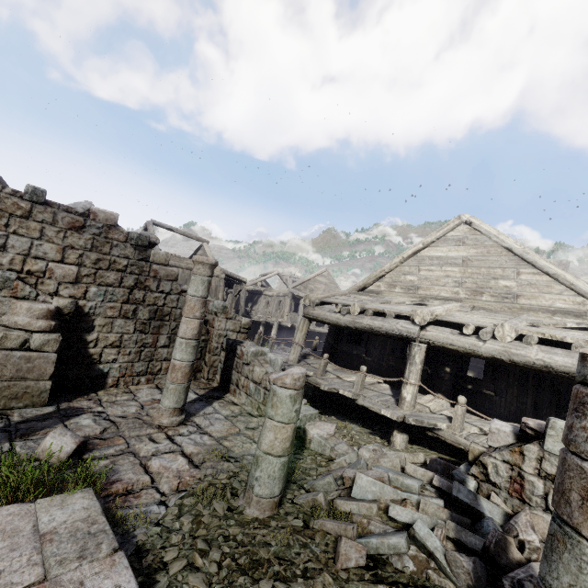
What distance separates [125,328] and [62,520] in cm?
565

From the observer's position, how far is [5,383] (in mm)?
5992

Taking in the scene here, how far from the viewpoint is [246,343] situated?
954 cm

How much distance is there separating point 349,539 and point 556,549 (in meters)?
2.22

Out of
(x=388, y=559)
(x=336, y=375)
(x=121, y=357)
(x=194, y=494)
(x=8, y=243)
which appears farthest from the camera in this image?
(x=336, y=375)

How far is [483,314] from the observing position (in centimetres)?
827

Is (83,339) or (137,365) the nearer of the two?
(83,339)

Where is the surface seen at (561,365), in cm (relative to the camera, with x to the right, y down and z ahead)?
(533, 142, 586)

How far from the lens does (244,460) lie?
19.5 ft

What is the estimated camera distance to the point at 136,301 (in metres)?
8.40

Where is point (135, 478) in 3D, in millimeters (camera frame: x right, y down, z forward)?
(-2569, 2986, 4766)

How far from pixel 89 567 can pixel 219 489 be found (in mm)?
2001

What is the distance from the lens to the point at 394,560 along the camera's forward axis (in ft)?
11.7

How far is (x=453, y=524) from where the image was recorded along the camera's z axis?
3.77 m

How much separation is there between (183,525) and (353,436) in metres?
5.46

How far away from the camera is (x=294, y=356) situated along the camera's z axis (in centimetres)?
1109

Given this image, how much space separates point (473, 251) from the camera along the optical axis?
9586 mm

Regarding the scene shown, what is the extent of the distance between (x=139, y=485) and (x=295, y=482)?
2.57m

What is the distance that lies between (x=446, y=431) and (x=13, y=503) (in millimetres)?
7817

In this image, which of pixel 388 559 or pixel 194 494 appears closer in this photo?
pixel 388 559

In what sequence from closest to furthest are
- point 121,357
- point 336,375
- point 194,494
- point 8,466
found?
point 8,466, point 194,494, point 121,357, point 336,375

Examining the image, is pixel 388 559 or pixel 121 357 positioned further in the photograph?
pixel 121 357

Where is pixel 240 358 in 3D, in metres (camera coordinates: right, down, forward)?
(-1.74, 2.09, 9.50)
